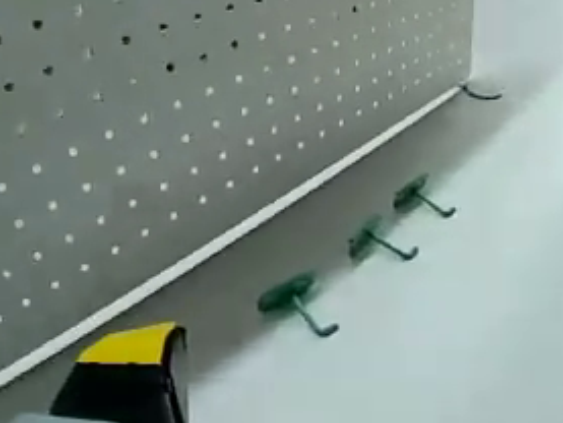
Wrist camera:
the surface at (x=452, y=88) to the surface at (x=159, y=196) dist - 412 mm
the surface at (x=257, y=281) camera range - 319 mm
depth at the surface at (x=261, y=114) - 326 mm
